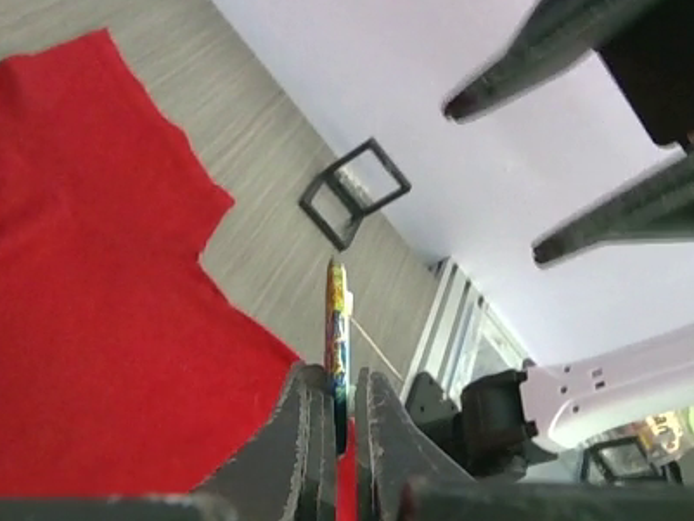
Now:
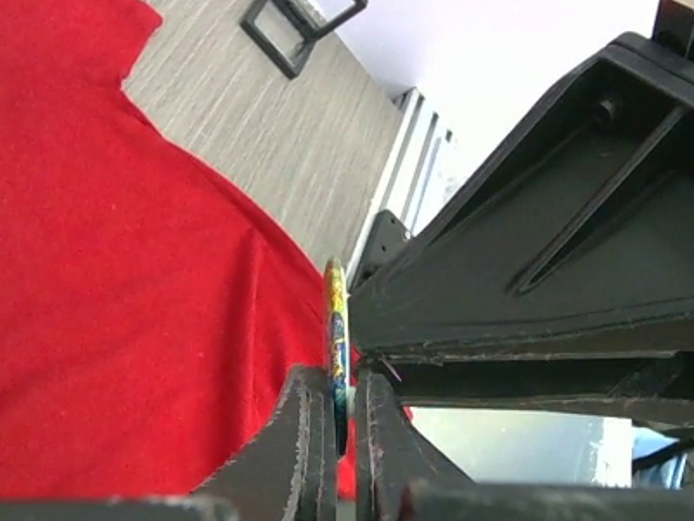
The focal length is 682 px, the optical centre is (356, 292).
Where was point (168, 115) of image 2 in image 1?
[236, 283]
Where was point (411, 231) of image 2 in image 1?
[447, 392]
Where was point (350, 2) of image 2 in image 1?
[395, 186]
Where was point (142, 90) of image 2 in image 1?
[215, 262]
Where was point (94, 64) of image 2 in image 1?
[177, 240]
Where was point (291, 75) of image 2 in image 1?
[341, 247]
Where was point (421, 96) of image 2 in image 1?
[455, 264]
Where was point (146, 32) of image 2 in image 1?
[220, 211]
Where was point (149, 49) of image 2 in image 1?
[222, 226]
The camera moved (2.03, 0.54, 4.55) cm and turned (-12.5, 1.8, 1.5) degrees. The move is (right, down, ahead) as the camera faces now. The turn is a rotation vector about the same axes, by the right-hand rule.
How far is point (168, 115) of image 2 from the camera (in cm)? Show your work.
In image 1: (236, 283)
Lens distortion: small
Without the rotation = (236, 283) rotated by (12.5, -1.8, -1.5) degrees = (208, 134)
Shift in x = 208 - 168 = 40 px
Pixels from centre = 208 - 356 = -148 px
Depth = (focal length · move right - pixels from centre · move ahead) / shift = (682 · 2.03 - (-148) · 4.55) / 40 = (1384.46 - (-673.4)) / 40 = 2057.86 / 40 = 51.4 cm
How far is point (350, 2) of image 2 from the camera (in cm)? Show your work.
In image 1: (395, 186)
Lens distortion: small
Without the rotation = (395, 186) rotated by (12.5, -1.8, -1.5) degrees = (370, 25)
Shift in y = 25 - 2 = 23 px
Pixels from centre = 25 - 292 = -267 px
Depth = (focal length · move down - pixels from centre · move ahead) / shift = (682 · 0.54 - (-267) · 4.55) / 23 = (368.28 - (-1214.85)) / 23 = 1583.13 / 23 = 68.8 cm
